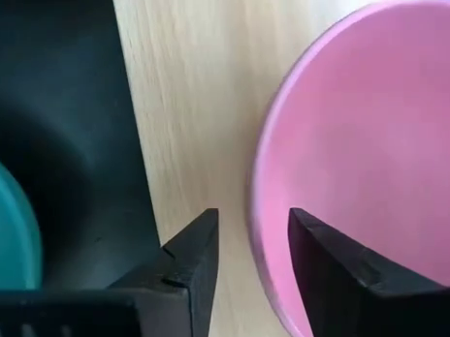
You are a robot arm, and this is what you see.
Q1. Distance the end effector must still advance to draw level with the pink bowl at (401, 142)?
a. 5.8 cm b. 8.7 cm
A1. a. 5.8 cm

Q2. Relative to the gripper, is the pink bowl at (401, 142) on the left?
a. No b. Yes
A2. a. No

